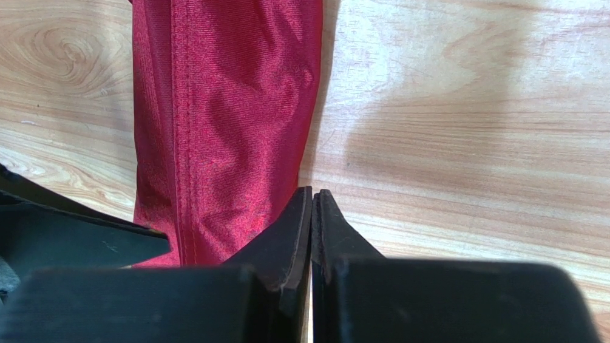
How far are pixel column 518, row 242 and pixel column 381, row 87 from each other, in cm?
approx. 8.1 centimetres
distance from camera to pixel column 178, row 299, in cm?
approx. 3.3 centimetres
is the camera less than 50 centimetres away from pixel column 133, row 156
yes
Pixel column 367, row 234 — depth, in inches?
approx. 7.1 inches
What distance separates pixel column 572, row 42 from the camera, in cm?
approx. 11.4 centimetres
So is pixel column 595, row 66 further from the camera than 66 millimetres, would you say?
yes
